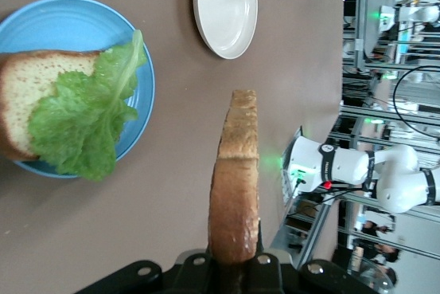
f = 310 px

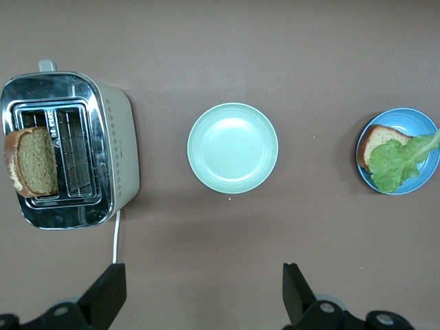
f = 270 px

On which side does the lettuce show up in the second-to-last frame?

left

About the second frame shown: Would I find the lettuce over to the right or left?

right

